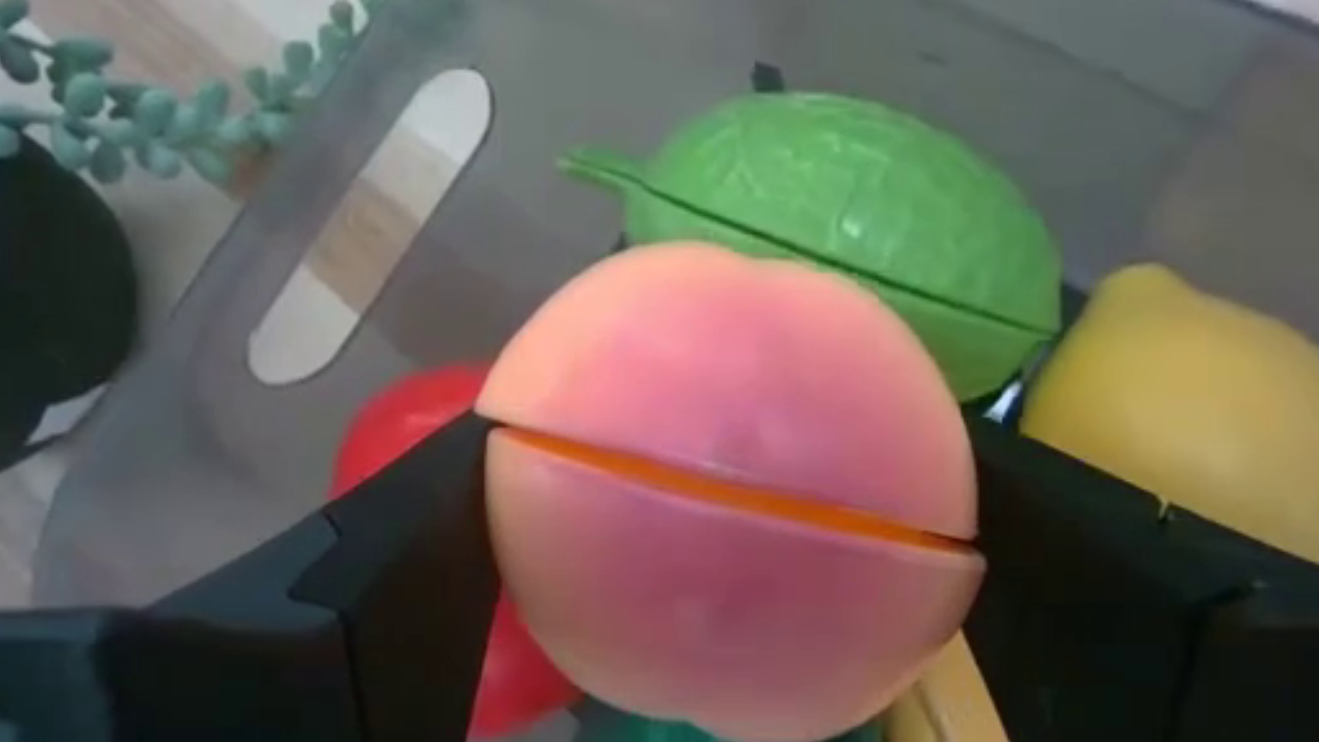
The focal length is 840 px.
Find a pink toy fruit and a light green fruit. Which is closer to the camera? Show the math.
Pink toy fruit: pixel (730, 462), depth ≈ 7.8 cm
Light green fruit: pixel (812, 179), depth ≈ 12.1 cm
Comparison: 7.8 < 12.1
Closer: pink toy fruit
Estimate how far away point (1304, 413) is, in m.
0.100
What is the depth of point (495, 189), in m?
0.198
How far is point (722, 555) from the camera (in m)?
0.077
